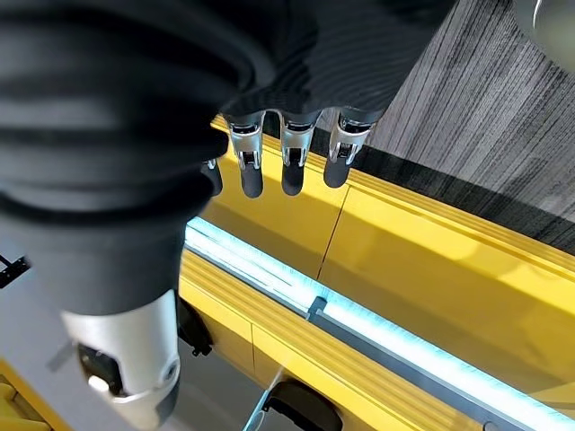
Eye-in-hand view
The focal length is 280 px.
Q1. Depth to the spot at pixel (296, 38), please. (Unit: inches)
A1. That's 2.5 inches.

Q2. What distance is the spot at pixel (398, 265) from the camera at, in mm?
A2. That's 658 millimeters.

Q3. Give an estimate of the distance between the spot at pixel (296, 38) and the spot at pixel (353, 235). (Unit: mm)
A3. Looks like 644 millimeters.

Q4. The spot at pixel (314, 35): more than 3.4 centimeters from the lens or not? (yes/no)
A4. Yes.

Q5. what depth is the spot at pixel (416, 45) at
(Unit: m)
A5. That's 0.073 meters.

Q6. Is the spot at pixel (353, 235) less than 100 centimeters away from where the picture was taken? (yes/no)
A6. Yes.

